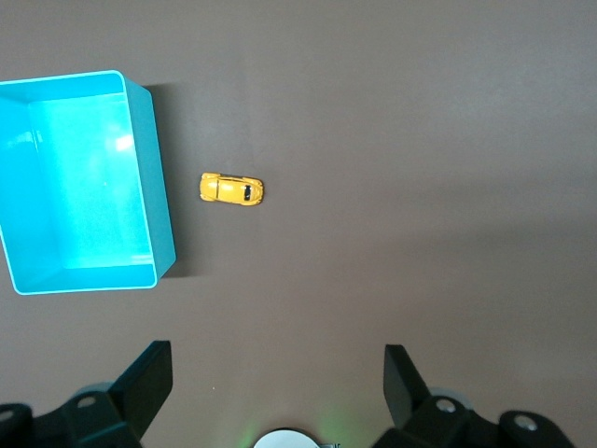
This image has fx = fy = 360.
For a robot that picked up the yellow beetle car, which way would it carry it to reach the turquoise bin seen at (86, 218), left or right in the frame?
Left
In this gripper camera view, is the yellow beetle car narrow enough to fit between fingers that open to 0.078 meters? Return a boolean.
True
